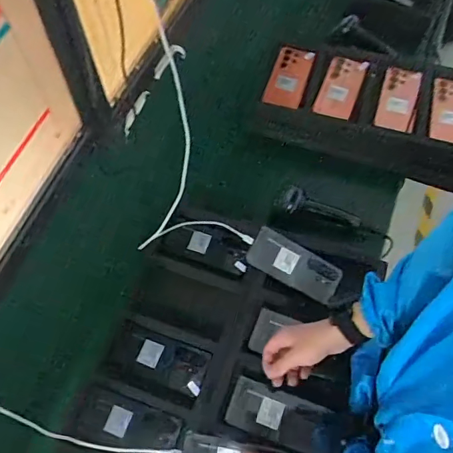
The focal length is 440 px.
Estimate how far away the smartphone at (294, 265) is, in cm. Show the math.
Edges: (253, 242), (336, 289)
True size parallel to the image plane: about 17.1 cm
Apparent size = sqrt((336 - 253)^2 + (289 - 242)^2) = 95 px
Distance from the camera = focal length * true size / apparent size = 440 * 17.1 / 95 = 79.2 cm
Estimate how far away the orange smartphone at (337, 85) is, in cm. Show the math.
Edges: (351, 59), (329, 117)
True size parallel to the image plane: about 12.7 cm
Apparent size = sqrt((351 - 329)^2 + (117 - 59)^2) = 62 px
Distance from the camera = focal length * true size / apparent size = 440 * 12.7 / 62 = 90.1 cm
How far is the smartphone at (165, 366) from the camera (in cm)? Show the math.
Edges: (114, 345), (204, 378)
True size parallel to the image plane: about 16.8 cm
Apparent size = sqrt((204 - 114)^2 + (378 - 345)^2) = 96 px
Distance from the camera = focal length * true size / apparent size = 440 * 16.8 / 96 = 77.0 cm
